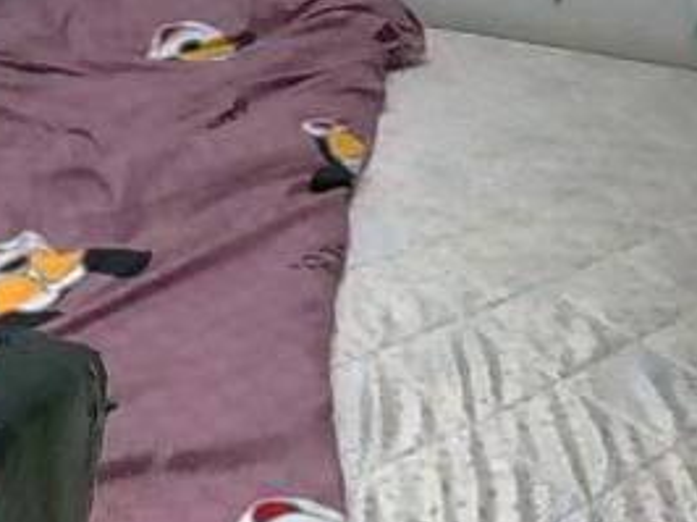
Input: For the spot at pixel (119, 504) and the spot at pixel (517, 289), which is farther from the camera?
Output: The spot at pixel (517, 289).
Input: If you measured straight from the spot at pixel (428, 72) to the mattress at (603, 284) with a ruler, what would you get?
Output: 435 millimetres.
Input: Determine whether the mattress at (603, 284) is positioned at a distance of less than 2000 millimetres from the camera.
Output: Yes.
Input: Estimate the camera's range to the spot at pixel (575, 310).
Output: 842 millimetres.
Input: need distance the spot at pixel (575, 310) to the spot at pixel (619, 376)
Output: 83 millimetres.
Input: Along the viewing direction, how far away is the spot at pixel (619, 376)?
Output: 774 millimetres.
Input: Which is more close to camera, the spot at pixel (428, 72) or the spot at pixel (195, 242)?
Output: The spot at pixel (195, 242).
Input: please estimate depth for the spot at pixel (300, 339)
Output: 724 millimetres.
